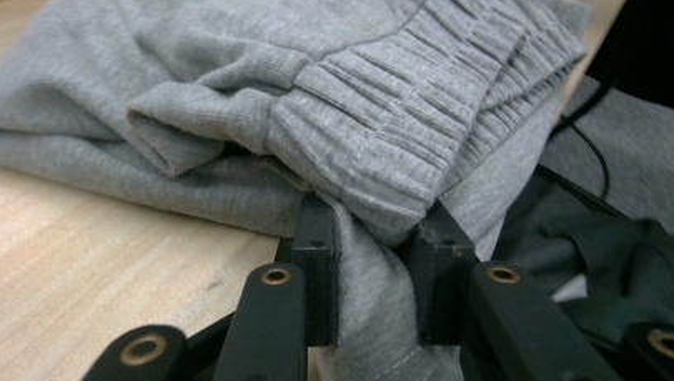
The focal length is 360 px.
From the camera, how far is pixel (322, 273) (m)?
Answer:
0.075
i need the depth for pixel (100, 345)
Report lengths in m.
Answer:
0.096
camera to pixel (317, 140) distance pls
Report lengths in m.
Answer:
0.088
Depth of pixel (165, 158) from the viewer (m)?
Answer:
0.097
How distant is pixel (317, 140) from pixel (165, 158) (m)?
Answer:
0.042
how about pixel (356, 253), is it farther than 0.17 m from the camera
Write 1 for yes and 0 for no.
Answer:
0
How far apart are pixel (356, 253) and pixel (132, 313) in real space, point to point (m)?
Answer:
0.067
